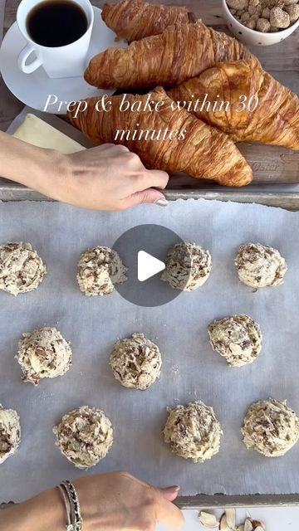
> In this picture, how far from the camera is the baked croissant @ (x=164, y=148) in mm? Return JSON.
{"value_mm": 762}
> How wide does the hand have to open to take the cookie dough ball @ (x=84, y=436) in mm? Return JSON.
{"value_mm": 58}
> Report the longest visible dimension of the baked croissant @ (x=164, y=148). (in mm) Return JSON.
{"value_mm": 182}
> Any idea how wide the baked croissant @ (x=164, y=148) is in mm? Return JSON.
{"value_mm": 68}
